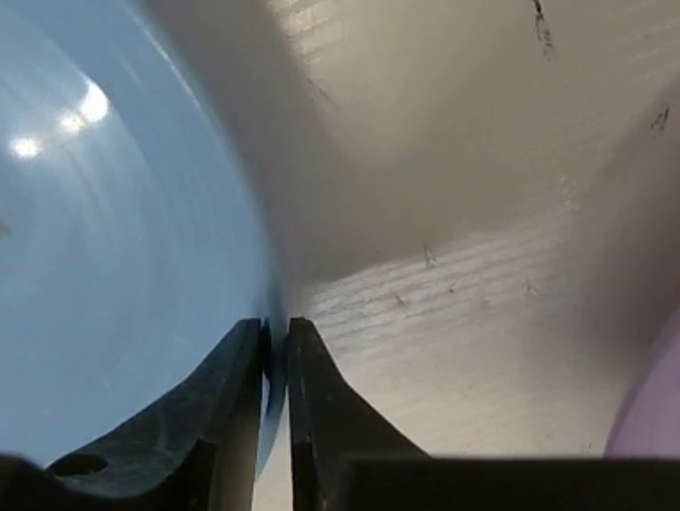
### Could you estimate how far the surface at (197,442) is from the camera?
8.1 centimeters

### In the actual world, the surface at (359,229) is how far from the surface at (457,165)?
2.4 centimeters

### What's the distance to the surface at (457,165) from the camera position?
13.8 centimeters

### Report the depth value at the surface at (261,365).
13.9 centimeters

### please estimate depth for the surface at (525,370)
16.0 centimeters

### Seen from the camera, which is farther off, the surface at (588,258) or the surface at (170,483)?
The surface at (588,258)

